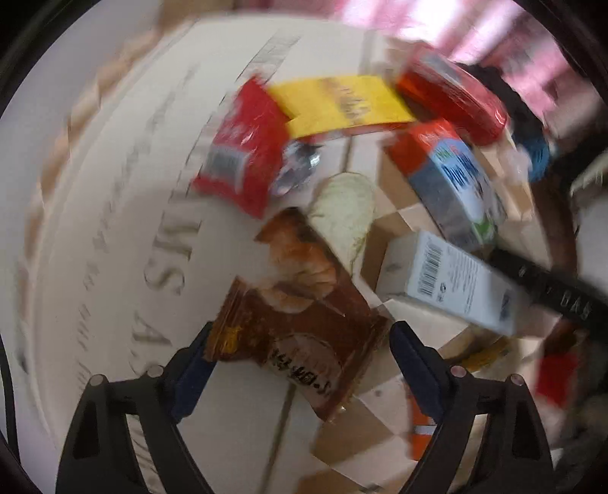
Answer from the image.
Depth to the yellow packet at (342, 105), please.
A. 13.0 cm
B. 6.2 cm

A

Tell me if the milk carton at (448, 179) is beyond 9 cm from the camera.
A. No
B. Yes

B

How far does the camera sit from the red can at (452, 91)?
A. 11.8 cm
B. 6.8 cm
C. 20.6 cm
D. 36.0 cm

A

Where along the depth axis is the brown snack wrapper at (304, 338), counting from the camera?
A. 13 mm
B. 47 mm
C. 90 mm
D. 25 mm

C

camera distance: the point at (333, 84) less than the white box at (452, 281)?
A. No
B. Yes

A

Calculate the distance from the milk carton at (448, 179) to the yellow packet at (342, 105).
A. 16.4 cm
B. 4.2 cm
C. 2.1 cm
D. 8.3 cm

D

